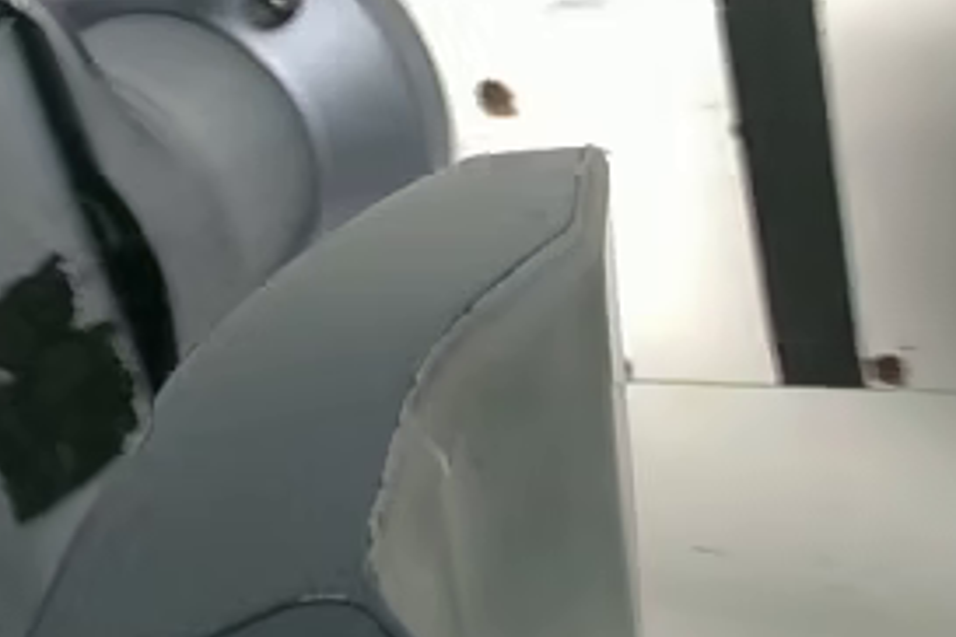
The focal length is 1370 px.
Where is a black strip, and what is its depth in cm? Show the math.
Pixel: (761, 26)
Edge pixels: (726, 38), (816, 26)
Apparent span = √((816 - 726)² + (38 - 26)²) = 91 px
Actual span ≈ 1.8 cm
Distance = focal length × actual span / apparent span = 1370 × 1.8 / 91 = 27.1 cm
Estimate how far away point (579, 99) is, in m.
0.291
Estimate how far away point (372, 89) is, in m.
0.290
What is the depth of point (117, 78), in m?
0.258
